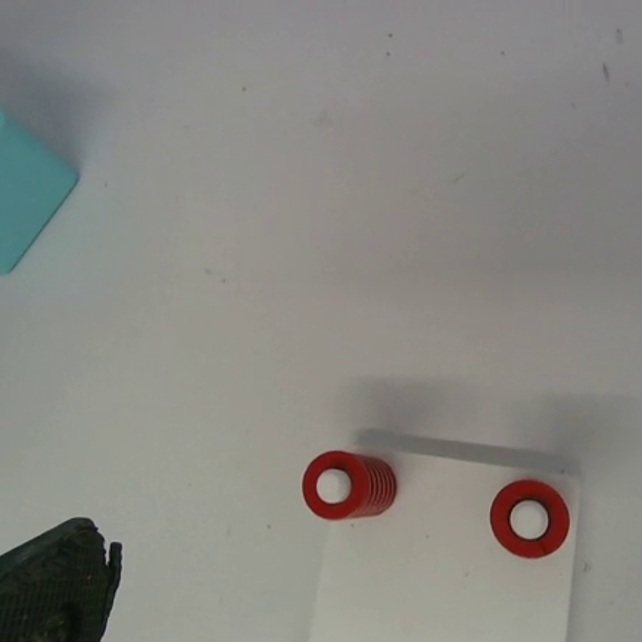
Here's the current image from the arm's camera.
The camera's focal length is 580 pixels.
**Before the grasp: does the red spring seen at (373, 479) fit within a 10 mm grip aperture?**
No

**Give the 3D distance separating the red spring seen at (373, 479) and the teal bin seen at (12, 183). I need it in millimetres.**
316

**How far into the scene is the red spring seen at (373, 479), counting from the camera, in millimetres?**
254

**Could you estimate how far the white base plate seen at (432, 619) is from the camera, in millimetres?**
273

